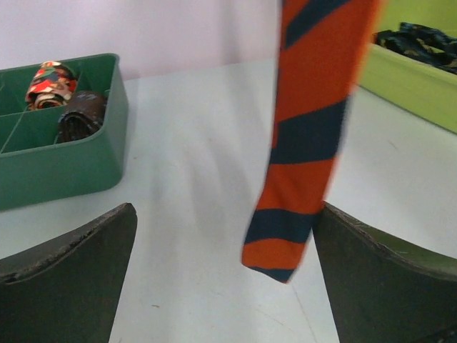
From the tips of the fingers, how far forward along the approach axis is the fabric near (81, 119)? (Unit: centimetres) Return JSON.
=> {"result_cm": 17.6}
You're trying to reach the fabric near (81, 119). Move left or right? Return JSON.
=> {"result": "left"}
